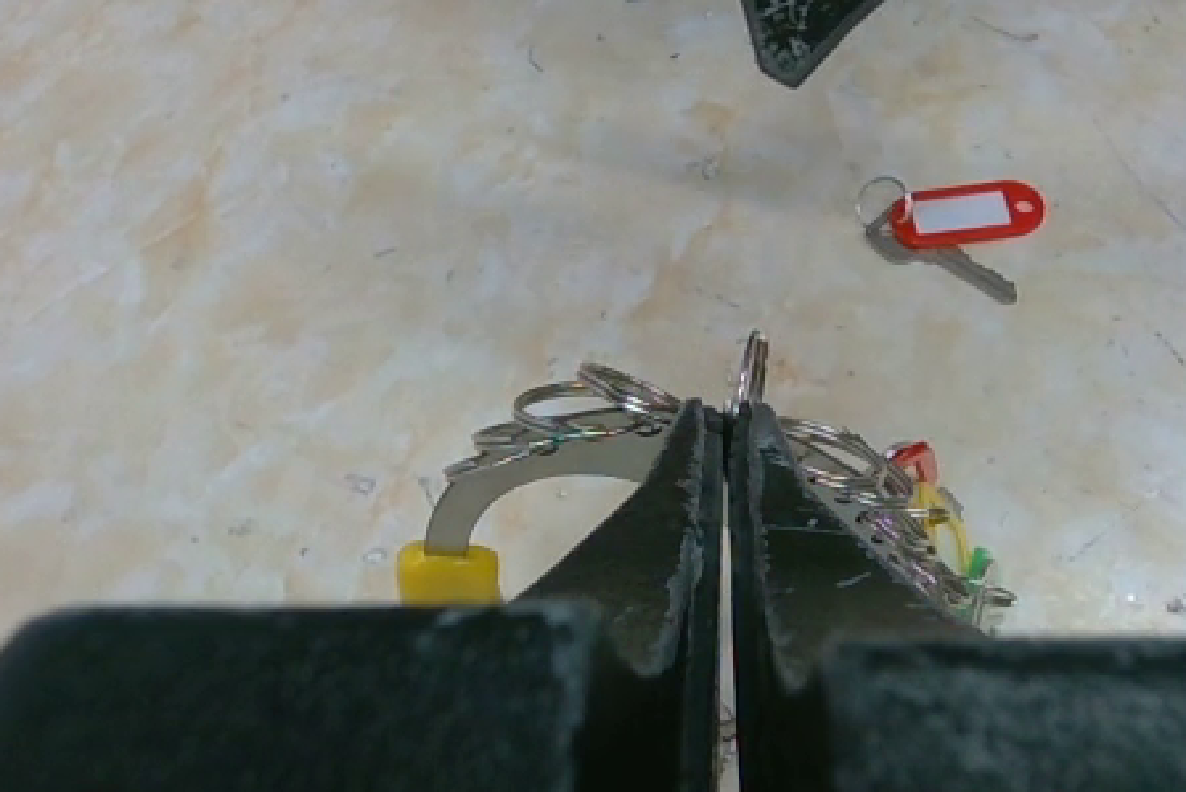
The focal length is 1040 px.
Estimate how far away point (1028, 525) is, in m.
0.27
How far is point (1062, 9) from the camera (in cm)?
38.3
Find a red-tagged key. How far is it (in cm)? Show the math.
Pixel: (991, 210)
Opposite edges: (894, 224), (1043, 205)
Size in the image = √((1043 - 894)² + (224 - 205)²) = 150 px
Real size ≈ 4.8 cm
Depth = focal length · real size / size in the image = 1040 · 4.8 / 150 = 33.3 cm
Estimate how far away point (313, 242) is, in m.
0.38
